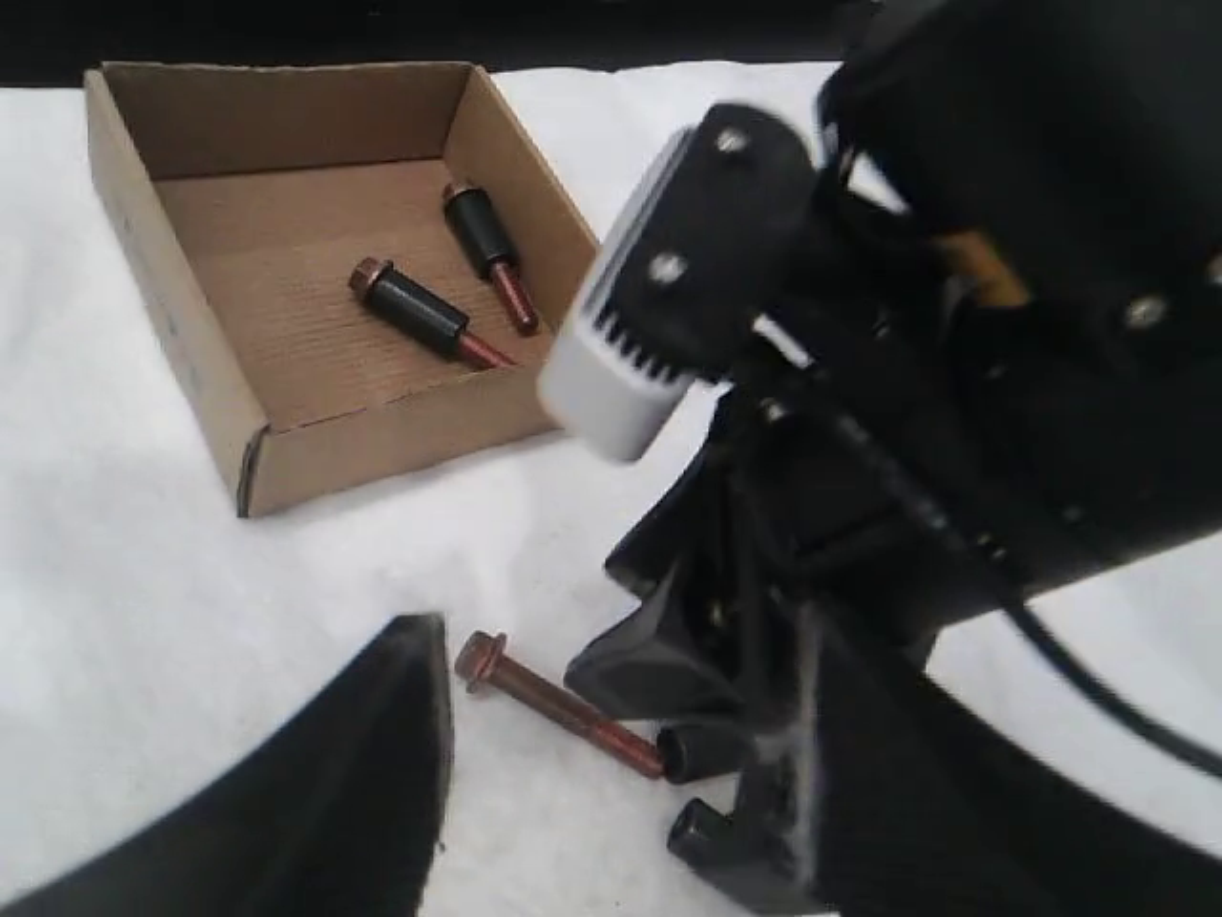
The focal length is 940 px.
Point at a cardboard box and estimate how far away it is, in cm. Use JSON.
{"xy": [174, 308], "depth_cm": 29.0}
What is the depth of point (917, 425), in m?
0.165
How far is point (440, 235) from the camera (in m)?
0.401
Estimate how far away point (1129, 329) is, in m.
0.134
